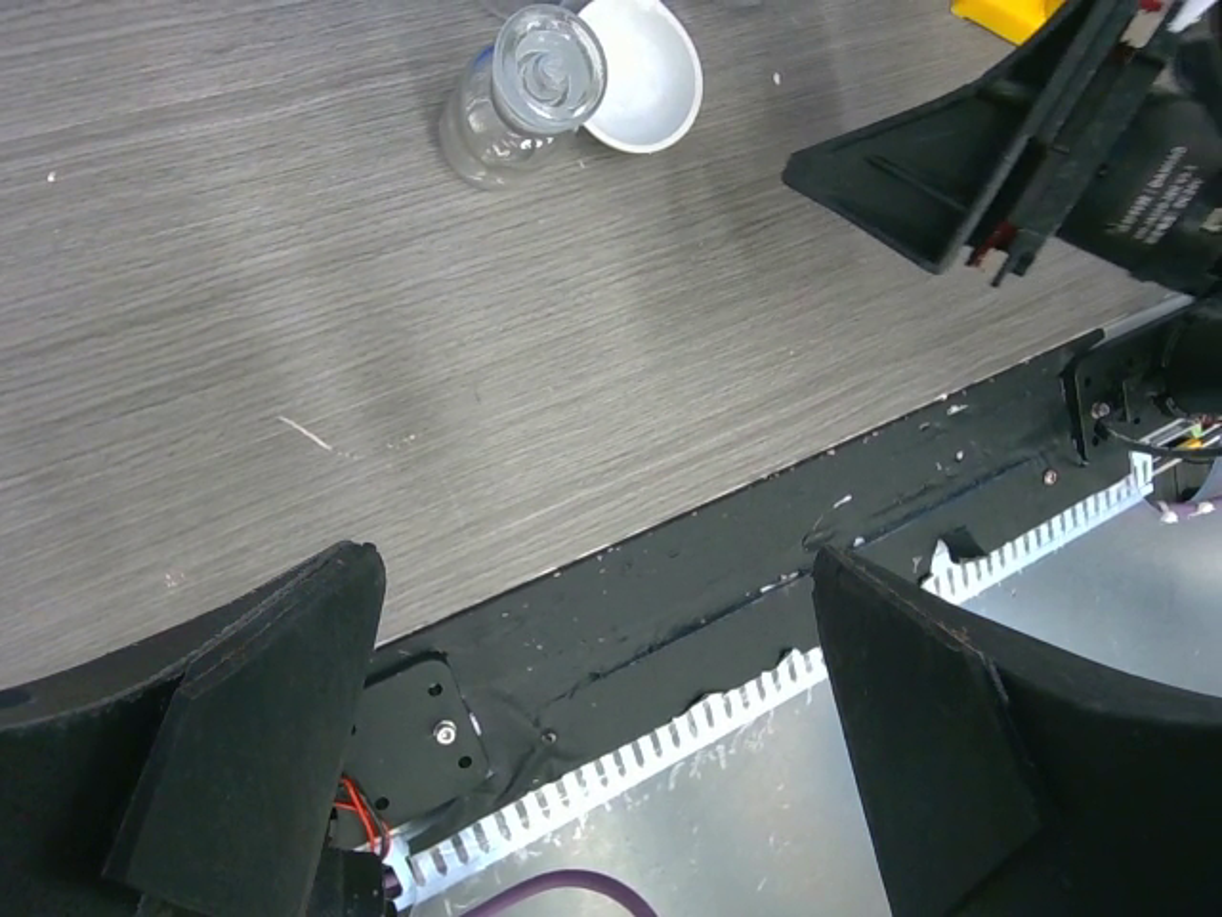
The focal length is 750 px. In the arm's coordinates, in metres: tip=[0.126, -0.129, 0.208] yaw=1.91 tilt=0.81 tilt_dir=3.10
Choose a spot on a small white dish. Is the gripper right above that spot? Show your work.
Small white dish: pixel (655, 77)
Spot straight below the gripper: (436, 447)
Gap right in the picture ≈ 0.096 m
Gap up in the picture ≈ 0.162 m
Picture right, in the arm's axes = (cos(yaw), sin(yaw)) = (cos(1.91), sin(1.91)) = (-0.333, 0.943)
Picture up, in the arm's axes = (-sin(yaw), cos(yaw)) = (-0.943, -0.333)
Move = gap right × picture right + gap up × picture up = 0.096 × (-0.333, 0.943) + 0.162 × (-0.943, -0.333) = (-0.185, 0.037) m
Goal = tip + move = (0.126, -0.129) + (-0.185, 0.037) = (-0.059, -0.092) m
Distance to move = √((-0.185)² + 0.037²) = 0.189 m
Lined up (within 0.02 m)? 0.189 ≥ 0.02, so no
